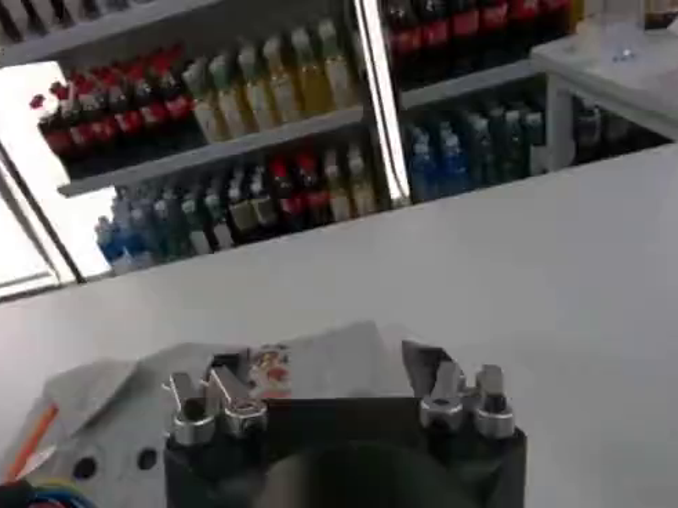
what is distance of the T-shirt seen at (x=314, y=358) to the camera 35.4 cm.
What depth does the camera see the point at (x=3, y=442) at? 35.3 cm.
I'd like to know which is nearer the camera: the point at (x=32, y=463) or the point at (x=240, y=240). The point at (x=32, y=463).
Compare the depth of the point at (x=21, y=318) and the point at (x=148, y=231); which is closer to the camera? The point at (x=21, y=318).
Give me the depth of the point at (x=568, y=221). 43.3 cm.
